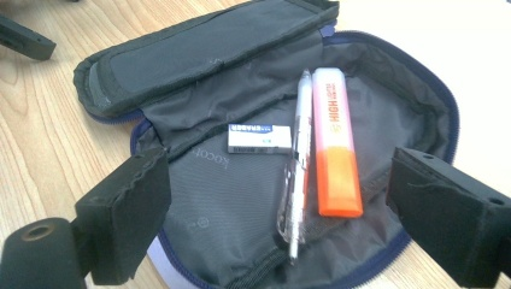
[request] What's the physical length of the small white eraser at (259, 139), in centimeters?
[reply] It measures roughly 4.3 cm.
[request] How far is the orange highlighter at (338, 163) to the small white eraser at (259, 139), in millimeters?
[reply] My estimate is 53 mm.
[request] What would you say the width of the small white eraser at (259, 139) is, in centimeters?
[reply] About 1.9 cm, judging by the image.
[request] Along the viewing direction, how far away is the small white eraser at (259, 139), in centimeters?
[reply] Estimated at 18.0 cm.
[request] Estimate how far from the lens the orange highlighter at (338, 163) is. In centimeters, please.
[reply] Estimated at 16.0 cm.
